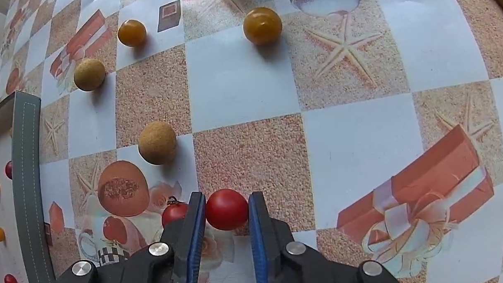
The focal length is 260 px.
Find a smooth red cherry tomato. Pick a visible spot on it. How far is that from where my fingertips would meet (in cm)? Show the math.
Where the fingertips would meet: at (227, 207), depth ≈ 12.9 cm
Smooth red cherry tomato: at (225, 206), depth ≈ 11.8 cm
Forward = object depth - fingertip depth = 11.8 - 12.9 = -1.1 cm
Right of the fingertips ≈ -0.1 cm
Down from the fingertips ≈ -0.4 cm
Distance = sqrt(forward^2 + right^2 + down^2) = sqrt((-1.1)^2 + (-0.1)^2 + (-0.4)^2) = 1.2 cm
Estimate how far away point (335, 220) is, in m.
0.120
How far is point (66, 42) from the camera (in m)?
0.227
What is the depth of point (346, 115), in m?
0.124
